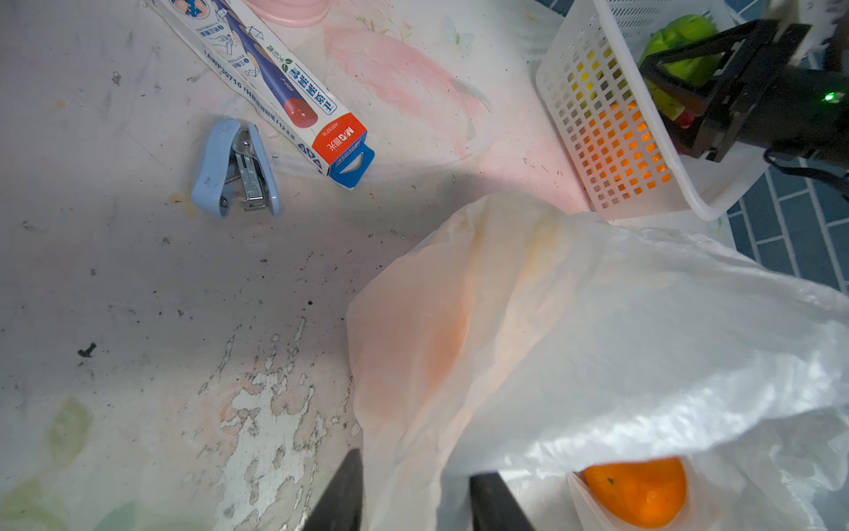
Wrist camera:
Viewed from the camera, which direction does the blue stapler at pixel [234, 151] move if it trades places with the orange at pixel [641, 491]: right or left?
Right.

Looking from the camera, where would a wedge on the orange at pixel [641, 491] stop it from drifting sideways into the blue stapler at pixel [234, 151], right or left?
Left.

